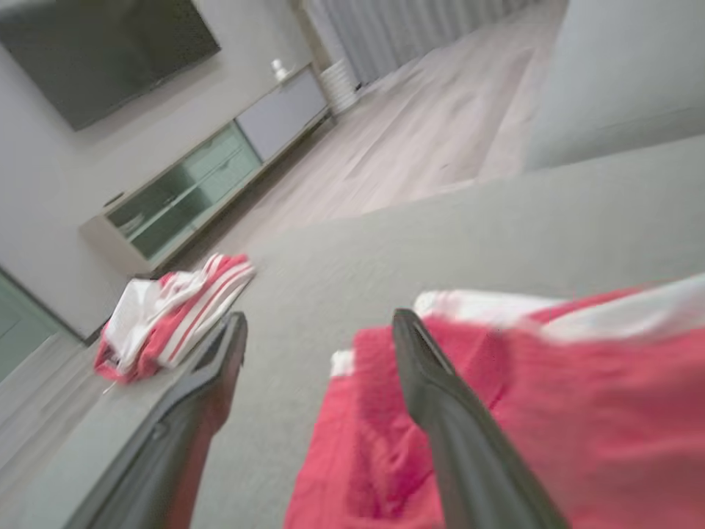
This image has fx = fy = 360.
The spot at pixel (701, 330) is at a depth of 11 centimeters.
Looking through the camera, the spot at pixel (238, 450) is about 22 centimeters away.
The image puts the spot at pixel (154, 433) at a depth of 6 centimeters.
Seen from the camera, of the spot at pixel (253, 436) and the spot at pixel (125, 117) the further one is the spot at pixel (125, 117).
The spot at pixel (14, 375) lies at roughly 204 centimeters from the camera.
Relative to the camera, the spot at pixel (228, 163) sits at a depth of 217 centimeters.
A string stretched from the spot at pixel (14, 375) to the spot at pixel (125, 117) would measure 180 centimeters.
